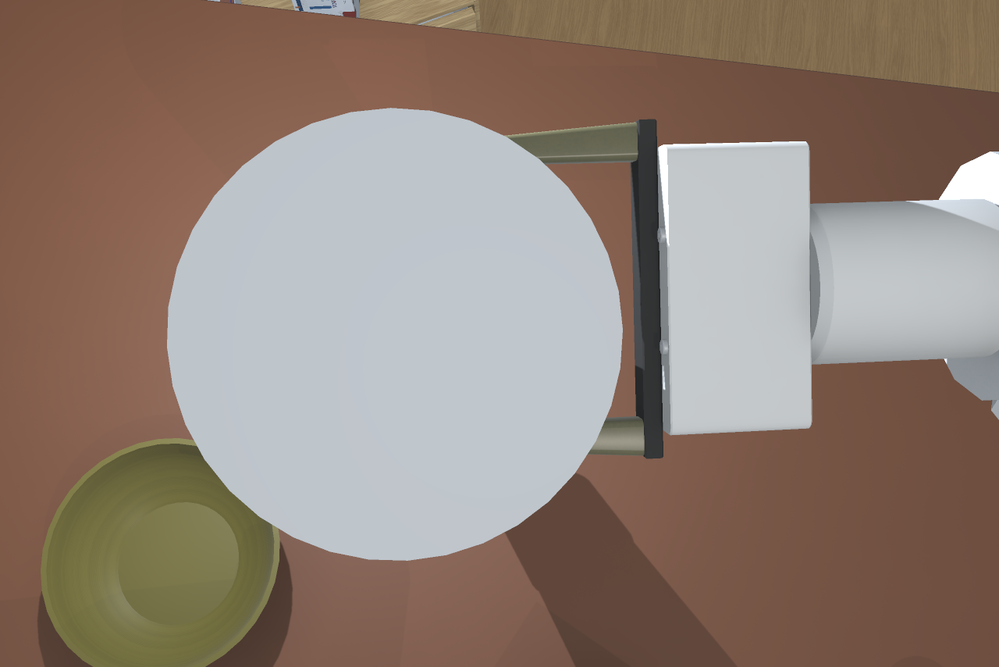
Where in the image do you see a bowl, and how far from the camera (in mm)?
(156, 561), 588 mm

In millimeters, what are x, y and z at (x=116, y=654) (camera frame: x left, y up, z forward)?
(200, -167, 554)

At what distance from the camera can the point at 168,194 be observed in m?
0.67

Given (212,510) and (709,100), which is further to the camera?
(709,100)

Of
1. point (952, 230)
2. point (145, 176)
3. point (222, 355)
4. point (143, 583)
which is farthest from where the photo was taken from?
point (145, 176)

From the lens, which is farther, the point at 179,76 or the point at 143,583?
the point at 179,76

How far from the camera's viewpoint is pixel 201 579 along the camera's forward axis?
1.915 feet

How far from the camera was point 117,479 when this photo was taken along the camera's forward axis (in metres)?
0.58

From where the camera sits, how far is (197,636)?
0.57m

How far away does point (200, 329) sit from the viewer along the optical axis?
0.572ft

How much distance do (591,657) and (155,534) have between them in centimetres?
25.0

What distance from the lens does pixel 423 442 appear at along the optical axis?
179 mm

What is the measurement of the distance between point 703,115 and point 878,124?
0.11 meters

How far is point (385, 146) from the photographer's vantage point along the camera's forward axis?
0.17m

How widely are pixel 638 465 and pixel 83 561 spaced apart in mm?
311

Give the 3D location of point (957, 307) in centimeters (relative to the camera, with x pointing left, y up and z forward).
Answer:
(-13.8, 0.8, 31.9)

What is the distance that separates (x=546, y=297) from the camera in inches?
7.06

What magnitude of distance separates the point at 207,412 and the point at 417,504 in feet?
0.12
